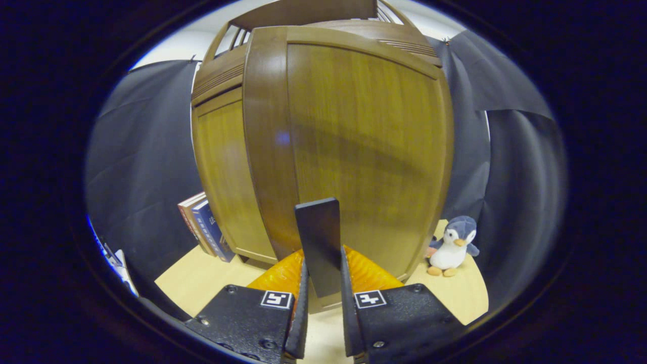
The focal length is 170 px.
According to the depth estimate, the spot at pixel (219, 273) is 0.438 m from the camera.
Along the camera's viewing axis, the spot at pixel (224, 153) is 0.301 m out.
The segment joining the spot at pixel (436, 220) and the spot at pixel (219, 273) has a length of 0.717 m.
